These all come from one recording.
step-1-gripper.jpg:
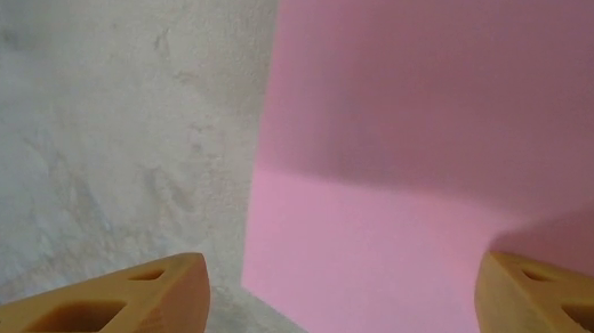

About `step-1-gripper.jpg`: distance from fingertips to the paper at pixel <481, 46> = 5.3 cm
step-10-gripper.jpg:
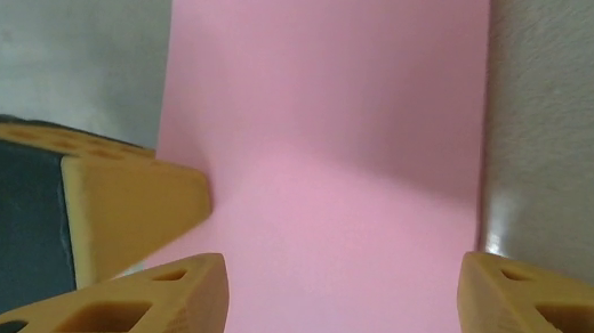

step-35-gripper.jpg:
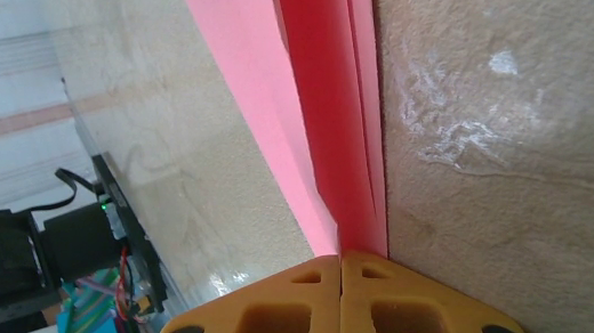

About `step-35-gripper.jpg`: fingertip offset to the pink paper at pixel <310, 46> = 0.6 cm to the left, then 4.6 cm up, then 1.0 cm forward
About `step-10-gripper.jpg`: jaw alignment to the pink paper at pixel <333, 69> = 0.3 cm to the left, then 2.8 cm up
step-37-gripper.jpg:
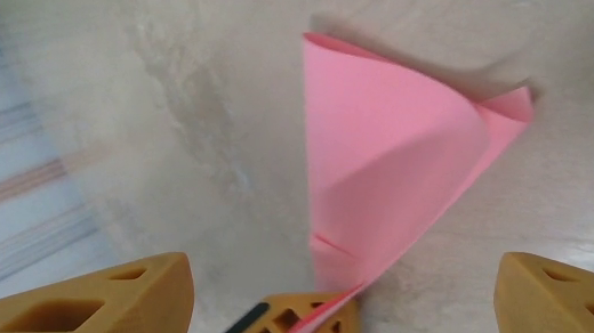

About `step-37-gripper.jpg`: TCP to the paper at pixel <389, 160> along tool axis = 7.3 cm
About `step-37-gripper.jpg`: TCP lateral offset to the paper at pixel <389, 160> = 1.7 cm to the right
